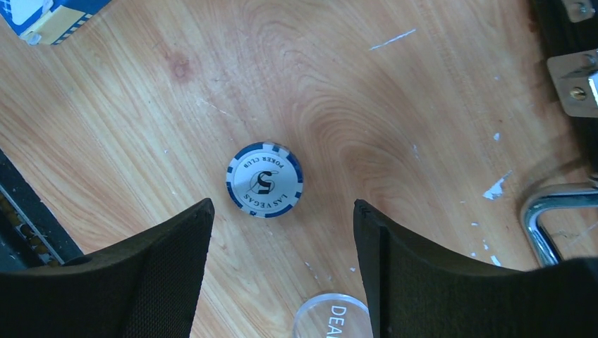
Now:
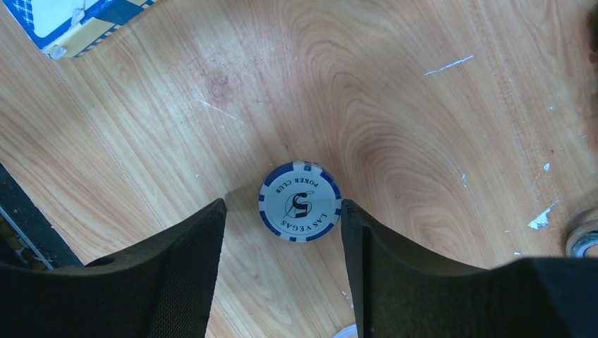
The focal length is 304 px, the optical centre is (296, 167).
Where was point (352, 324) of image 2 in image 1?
[319, 294]
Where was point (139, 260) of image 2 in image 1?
on the gripper
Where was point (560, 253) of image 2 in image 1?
[517, 223]
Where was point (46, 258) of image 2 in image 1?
[42, 234]
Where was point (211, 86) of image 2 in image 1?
[173, 68]
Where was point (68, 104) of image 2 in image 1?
[51, 88]
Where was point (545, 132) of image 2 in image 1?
[492, 101]
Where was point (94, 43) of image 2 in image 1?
[69, 31]
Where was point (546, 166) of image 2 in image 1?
[496, 136]
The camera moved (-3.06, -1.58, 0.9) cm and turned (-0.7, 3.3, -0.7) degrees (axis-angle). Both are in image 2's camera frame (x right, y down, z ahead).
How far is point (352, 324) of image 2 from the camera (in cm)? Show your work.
In image 1: (319, 294)
Lens distortion: small
With the camera's turn undone = (319, 294) rotated by (0.7, -3.3, 0.7) degrees = (300, 290)
Parallax in x = 300 − 352 = -52 px
Pixels from centre = 300 − 296 = 4 px
Depth = (focal length × move right − pixels from centre × move ahead) / parallax = (304 × (-3.06) − 4 × 0.9) / (-52) = (-930.24 − 3.6) / (-52) = -933.84 / (-52) = 18.0 cm
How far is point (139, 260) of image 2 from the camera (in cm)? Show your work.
In image 1: it moves with the camera, so can't triangulate
Estimated depth ≈ 7.4 cm
